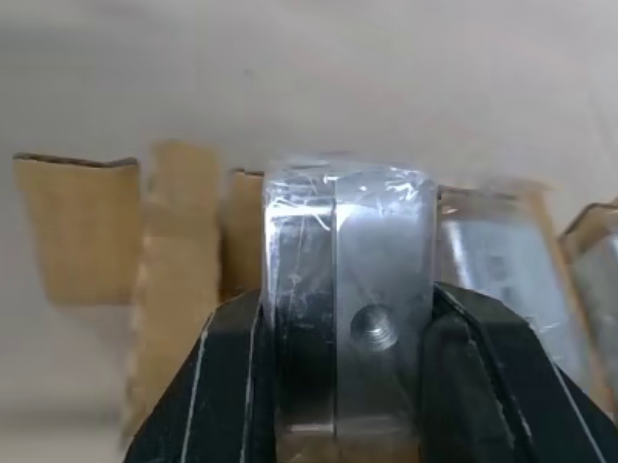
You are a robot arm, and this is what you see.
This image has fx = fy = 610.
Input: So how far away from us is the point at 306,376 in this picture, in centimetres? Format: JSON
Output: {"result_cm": 8.8}
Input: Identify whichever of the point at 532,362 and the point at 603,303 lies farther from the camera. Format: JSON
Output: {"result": "point at 603,303"}
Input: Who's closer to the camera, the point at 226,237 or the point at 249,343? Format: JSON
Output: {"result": "point at 249,343"}
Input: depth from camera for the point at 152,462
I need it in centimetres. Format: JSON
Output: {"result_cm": 6.1}
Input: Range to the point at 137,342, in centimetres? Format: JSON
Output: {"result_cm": 11.6}
